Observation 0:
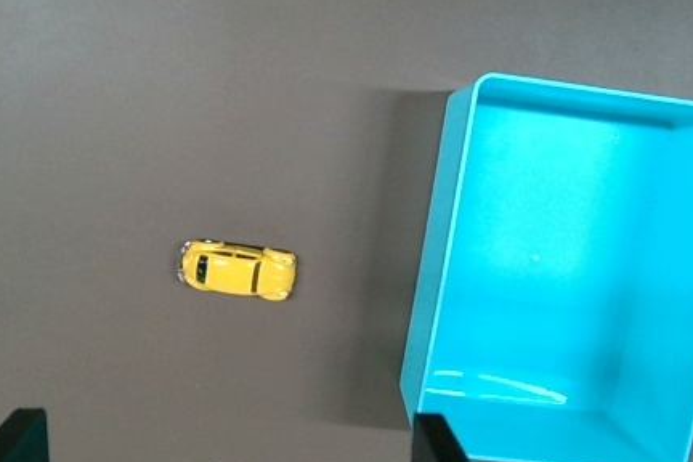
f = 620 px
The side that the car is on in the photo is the left.
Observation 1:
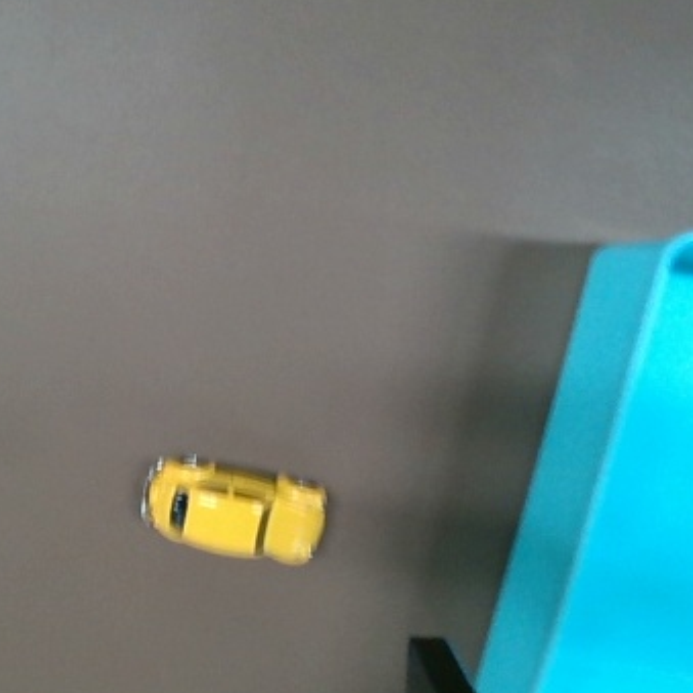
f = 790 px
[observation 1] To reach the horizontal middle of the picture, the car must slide right.
